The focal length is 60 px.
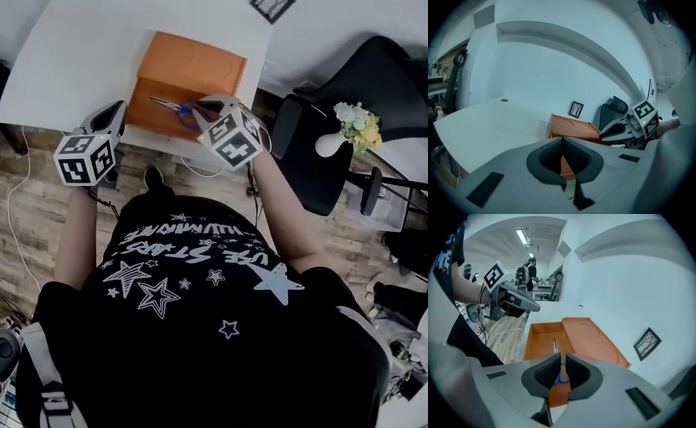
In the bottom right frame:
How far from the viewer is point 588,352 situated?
0.177 m

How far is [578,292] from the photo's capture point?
1054 mm

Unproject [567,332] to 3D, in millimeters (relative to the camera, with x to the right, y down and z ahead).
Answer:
(18, 43, 240)

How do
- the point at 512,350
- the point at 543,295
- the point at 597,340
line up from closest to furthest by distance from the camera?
the point at 597,340 < the point at 512,350 < the point at 543,295

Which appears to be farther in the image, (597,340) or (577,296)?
(577,296)

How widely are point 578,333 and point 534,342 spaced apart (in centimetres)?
19.9

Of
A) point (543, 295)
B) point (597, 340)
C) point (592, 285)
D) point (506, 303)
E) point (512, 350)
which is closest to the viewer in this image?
point (506, 303)

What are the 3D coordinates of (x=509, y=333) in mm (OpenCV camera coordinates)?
(-1372, 301, 1355)

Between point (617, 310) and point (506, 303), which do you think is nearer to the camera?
point (506, 303)

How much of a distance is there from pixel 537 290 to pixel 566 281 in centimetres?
132.8

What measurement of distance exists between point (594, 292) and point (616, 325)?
1.538ft

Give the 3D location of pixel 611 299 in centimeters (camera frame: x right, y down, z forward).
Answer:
(47.6, -21.4, 50.7)

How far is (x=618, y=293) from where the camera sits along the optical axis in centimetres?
43.1

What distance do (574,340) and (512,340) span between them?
1.598m

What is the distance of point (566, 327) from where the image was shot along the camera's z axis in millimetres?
260

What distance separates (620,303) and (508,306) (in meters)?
0.729

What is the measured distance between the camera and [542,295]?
6.481ft

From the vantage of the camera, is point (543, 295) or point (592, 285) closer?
point (592, 285)

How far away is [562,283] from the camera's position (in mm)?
1271

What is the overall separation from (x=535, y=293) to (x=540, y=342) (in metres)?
1.946

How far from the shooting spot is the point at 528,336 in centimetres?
21.6

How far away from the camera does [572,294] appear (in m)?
1.167

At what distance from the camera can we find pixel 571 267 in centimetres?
90.7
